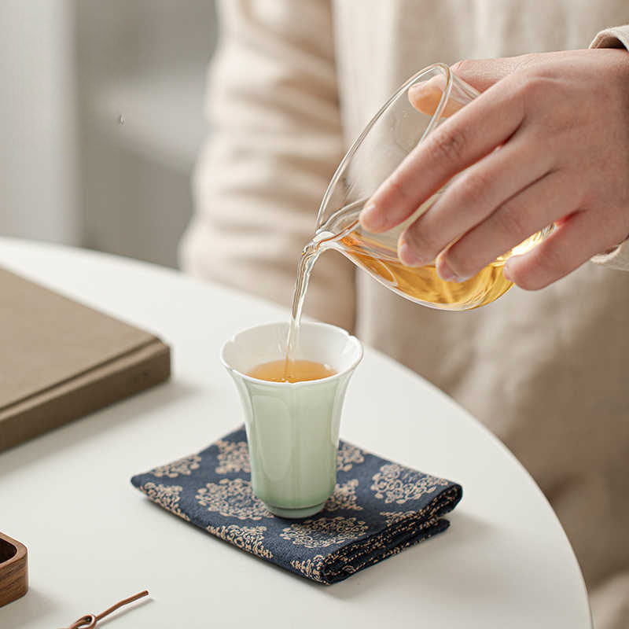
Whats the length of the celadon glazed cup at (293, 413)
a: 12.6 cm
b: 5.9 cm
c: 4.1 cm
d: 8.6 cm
d: 8.6 cm
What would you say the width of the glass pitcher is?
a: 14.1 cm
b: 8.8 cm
b: 8.8 cm
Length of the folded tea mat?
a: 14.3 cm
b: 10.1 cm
a: 14.3 cm
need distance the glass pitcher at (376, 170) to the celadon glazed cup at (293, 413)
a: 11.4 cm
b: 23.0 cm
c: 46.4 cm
a: 11.4 cm
